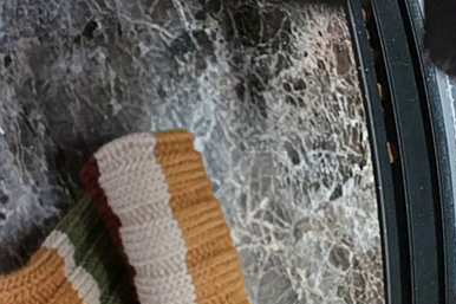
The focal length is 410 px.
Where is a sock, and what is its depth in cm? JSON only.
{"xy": [148, 183], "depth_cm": 7.9}
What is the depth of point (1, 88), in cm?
8.4
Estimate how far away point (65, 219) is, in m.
0.081
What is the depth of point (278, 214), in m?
0.119
